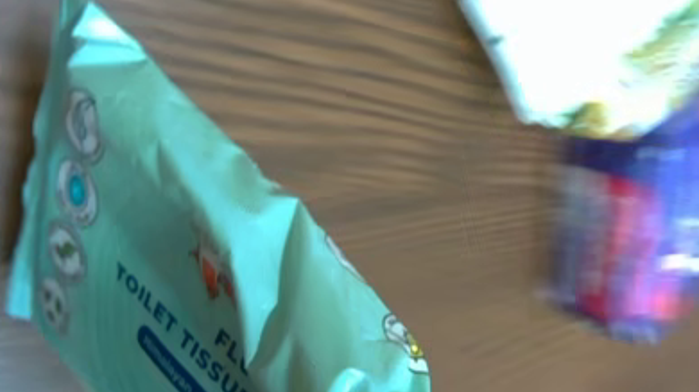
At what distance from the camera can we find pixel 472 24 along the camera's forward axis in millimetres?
256

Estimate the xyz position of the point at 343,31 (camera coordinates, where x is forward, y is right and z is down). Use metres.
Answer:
(0.215, -0.002, -0.060)

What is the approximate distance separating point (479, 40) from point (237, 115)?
0.122 m

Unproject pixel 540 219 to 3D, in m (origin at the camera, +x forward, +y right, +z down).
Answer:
(0.332, 0.109, 0.014)

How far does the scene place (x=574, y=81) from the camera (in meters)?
0.249

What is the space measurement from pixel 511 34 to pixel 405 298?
125 millimetres

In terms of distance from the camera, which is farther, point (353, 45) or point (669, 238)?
point (669, 238)

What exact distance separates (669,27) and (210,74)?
0.220 meters

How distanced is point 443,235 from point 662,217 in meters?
0.115

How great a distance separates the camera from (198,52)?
182 mm

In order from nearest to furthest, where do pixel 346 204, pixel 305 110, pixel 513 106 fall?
pixel 305 110 → pixel 346 204 → pixel 513 106

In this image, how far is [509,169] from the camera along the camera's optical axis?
0.991 ft

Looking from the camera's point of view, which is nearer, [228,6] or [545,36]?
[228,6]

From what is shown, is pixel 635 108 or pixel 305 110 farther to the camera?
pixel 635 108

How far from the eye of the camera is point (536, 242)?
1.102 ft

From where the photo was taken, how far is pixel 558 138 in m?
0.317

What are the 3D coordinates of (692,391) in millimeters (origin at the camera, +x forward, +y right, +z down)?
(619, 372, 212)

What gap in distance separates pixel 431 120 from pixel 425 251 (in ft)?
0.204

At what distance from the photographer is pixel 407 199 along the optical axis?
0.259 m

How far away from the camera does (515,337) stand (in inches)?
13.77

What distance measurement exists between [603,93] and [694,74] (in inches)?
2.59

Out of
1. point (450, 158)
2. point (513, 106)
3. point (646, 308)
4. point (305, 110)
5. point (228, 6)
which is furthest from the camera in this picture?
point (646, 308)

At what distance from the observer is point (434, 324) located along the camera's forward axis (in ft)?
0.967
